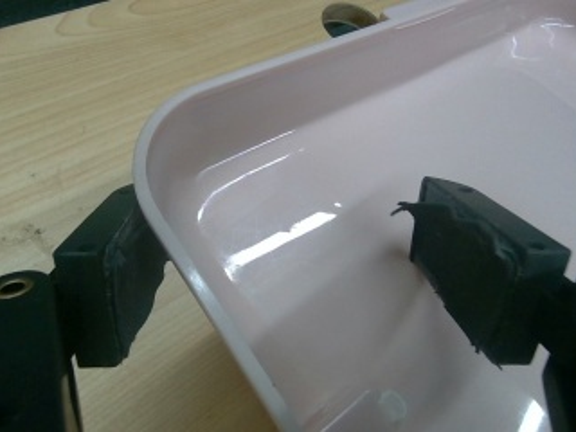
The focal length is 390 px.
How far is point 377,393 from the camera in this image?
0.100 meters

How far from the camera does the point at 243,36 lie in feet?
0.846

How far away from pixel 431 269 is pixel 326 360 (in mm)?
35

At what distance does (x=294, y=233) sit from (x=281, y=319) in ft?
0.077

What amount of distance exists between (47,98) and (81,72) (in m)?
0.025

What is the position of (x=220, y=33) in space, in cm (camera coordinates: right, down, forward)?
(-4.5, -12.0, 25.3)

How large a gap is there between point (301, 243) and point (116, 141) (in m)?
0.139

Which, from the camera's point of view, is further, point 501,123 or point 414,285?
point 501,123

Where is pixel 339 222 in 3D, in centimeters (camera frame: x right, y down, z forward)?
(1.4, 0.2, 11.2)

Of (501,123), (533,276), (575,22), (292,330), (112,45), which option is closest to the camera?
(533,276)

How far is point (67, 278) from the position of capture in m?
0.069

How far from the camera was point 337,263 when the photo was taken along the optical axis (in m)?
0.108

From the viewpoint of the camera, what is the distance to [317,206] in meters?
0.112

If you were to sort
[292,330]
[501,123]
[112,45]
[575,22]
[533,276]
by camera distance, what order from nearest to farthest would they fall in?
[533,276]
[292,330]
[501,123]
[575,22]
[112,45]

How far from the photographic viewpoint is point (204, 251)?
104mm

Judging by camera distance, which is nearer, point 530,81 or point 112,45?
point 530,81

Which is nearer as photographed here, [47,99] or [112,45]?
[47,99]

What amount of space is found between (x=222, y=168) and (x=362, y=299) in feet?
0.173

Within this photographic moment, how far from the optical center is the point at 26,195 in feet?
0.572

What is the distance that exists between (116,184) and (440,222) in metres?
0.156

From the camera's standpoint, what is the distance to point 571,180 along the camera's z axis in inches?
5.42

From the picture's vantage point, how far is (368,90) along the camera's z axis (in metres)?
0.128

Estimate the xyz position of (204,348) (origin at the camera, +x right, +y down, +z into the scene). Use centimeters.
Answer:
(-3.7, 5.8, 16.7)
